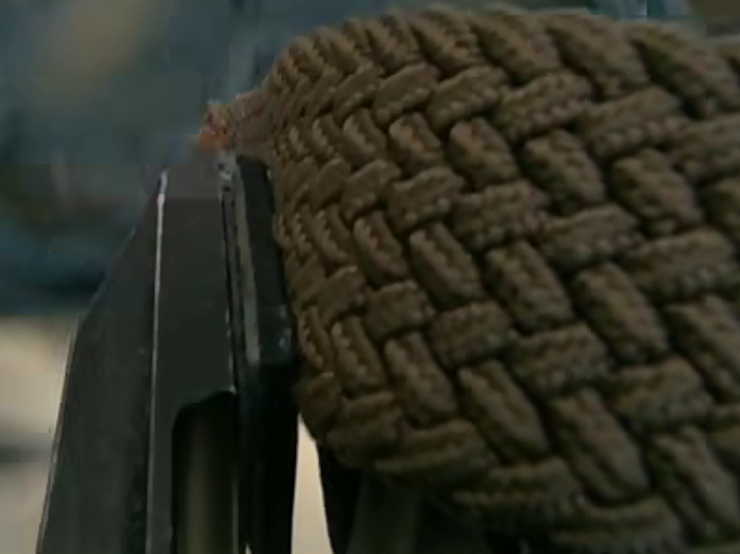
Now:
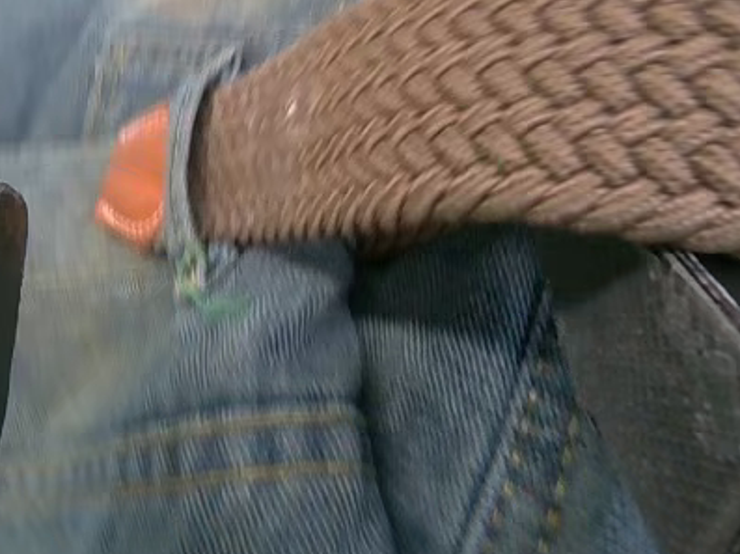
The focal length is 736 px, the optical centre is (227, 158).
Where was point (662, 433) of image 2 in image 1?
on the gripper
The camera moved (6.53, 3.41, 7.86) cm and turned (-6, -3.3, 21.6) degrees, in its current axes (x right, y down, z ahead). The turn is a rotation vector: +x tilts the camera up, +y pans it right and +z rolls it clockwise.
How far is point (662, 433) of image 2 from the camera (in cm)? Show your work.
In image 1: it moves with the camera, so can't triangulate
Estimated depth ~ 6.9 cm
